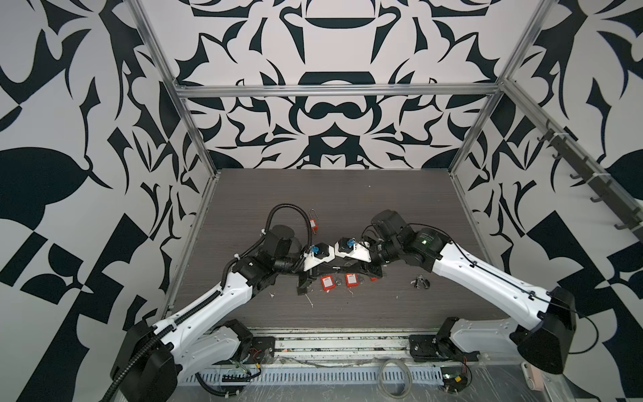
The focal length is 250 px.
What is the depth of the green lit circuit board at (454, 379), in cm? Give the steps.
Opposite edges: (442, 379), (467, 379)
Physical size ≈ 6.9 cm
Size in the image = 467 - 442 = 25 px
Depth = focal length × physical size / size in the image = 250 × 6.9 / 25 = 69.0 cm
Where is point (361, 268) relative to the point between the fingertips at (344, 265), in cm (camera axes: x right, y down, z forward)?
3.5, -1.6, -8.3
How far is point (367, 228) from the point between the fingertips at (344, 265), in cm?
15.2
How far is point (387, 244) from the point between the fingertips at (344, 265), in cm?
16.5
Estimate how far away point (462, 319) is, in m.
0.658
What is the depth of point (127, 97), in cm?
74.7
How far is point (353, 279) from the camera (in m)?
0.877
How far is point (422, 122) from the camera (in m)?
1.092
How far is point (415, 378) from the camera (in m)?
0.713
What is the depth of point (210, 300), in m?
0.485
